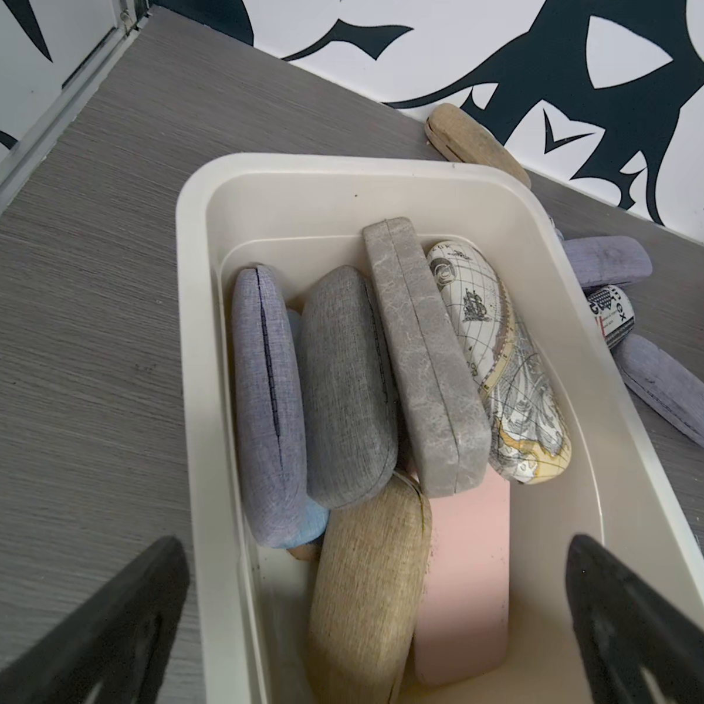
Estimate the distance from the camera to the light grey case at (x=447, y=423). approximately 0.177 metres
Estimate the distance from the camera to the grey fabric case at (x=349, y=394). approximately 0.221 metres
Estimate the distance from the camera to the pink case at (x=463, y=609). approximately 0.254 metres
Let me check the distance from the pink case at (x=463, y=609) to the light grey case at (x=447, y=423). approximately 0.152 metres
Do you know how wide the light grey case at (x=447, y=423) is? approximately 0.034 metres
